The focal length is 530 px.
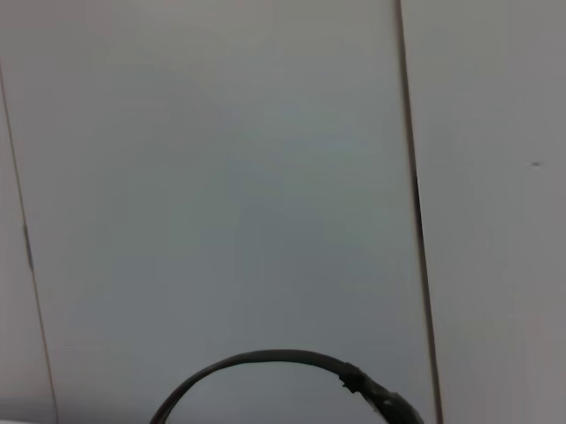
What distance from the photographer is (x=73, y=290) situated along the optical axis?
0.537 meters

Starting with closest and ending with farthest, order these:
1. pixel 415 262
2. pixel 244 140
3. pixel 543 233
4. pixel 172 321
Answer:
pixel 543 233
pixel 415 262
pixel 244 140
pixel 172 321

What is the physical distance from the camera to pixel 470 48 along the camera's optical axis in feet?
1.141

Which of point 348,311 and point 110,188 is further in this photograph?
point 110,188

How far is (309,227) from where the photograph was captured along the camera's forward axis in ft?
1.362

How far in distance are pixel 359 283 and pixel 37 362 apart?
0.371 m

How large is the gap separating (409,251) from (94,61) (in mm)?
326

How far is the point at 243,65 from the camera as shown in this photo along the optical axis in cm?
42.0

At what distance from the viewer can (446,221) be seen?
0.370 meters

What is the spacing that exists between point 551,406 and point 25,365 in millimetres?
503

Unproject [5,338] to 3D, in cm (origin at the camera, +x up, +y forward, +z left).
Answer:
(-13.4, 57.7, 30.2)

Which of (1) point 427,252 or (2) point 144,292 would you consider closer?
(1) point 427,252

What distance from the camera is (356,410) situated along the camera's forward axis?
1.393 feet

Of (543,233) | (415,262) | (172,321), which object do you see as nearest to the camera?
(543,233)

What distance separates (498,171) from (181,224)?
261 mm

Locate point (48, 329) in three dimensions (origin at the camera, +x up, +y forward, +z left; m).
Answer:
(-0.120, 0.558, 0.248)

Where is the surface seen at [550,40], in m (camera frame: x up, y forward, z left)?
(0.105, 0.328, -0.159)

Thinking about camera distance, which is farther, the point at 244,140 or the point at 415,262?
the point at 244,140

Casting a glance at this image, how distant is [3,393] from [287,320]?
36.3 cm

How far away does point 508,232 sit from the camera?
0.353 metres

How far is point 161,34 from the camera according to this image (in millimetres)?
450

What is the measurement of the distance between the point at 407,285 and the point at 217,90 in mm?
213

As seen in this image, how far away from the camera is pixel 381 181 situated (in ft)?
1.263
